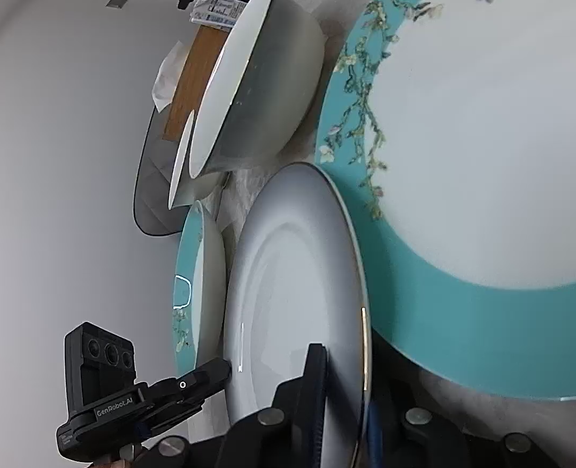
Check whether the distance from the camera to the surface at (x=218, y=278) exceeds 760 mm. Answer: no
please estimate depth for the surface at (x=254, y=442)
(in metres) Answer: 0.068 m or so.
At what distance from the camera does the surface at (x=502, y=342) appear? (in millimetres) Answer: Close to 64 mm.
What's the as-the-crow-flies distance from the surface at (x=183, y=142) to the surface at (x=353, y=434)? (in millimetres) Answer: Roughly 431 mm in a straight line.
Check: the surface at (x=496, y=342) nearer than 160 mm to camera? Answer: yes
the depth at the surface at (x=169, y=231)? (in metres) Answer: Roughly 0.927 m from the viewpoint.
